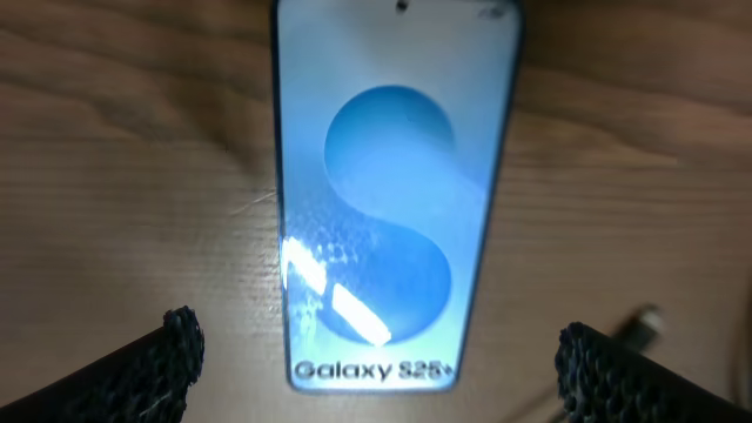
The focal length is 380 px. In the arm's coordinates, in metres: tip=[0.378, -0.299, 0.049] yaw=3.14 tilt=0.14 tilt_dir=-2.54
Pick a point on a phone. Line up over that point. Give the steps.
Phone: at (395, 68)
Going straight down, the gripper lands at: (361, 257)
Offset right in the picture ≈ 0.011 m
Offset up in the picture ≈ 0.064 m
Picture right, in the arm's axes = (cos(yaw), sin(yaw)) = (cos(3.14), sin(3.14)) = (-1.000, 0.002)
Picture up, in the arm's axes = (-sin(yaw), cos(yaw)) = (-0.002, -1.000)
Move = offset right × picture right + offset up × picture up = 0.011 × (-1.000, 0.002) + 0.064 × (-0.002, -1.000) = (-0.011, -0.064) m
Goal = tip + move = (0.378, -0.299) + (-0.011, -0.064) = (0.367, -0.363) m
Length of the move = √((-0.011)² + (-0.064)²) = 0.065 m
Lined up to begin with (within 0.02 m)? 0.065 ≥ 0.02, so no
